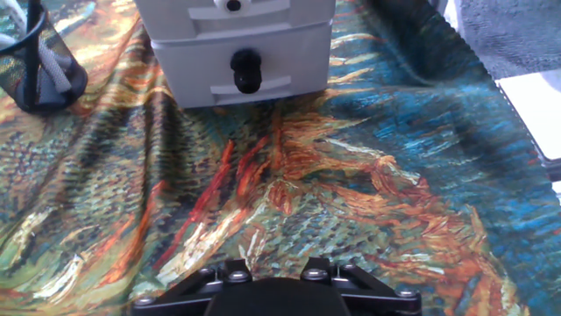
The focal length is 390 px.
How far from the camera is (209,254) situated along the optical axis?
341 millimetres

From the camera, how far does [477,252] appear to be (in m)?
0.337

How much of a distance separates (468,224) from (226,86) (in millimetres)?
261

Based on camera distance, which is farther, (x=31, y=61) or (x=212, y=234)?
(x=31, y=61)

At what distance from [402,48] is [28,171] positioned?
42.0 cm

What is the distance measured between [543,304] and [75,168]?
16.70 inches

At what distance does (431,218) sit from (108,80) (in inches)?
14.24

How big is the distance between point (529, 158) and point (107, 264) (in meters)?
0.389

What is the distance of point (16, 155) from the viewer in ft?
1.346

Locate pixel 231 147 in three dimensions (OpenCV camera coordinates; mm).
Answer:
(-52, -7, 402)

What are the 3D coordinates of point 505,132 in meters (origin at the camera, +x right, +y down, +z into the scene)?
(0.209, -0.020, 0.374)

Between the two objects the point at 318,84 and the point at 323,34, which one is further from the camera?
the point at 318,84

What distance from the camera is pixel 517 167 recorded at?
366 mm

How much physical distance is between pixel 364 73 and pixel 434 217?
7.15 inches

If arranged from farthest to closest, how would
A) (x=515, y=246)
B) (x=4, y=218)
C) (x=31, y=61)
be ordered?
(x=31, y=61), (x=4, y=218), (x=515, y=246)

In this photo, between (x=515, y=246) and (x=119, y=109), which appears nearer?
(x=515, y=246)

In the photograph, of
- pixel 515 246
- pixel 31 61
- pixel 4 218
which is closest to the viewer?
pixel 515 246

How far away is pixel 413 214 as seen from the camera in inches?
13.99

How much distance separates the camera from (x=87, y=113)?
1.428 feet

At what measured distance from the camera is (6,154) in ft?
1.352

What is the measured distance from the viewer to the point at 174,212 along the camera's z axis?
0.356 meters

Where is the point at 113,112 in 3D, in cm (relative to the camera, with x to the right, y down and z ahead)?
(-17.8, -4.3, 41.8)

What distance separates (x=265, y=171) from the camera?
0.383 m
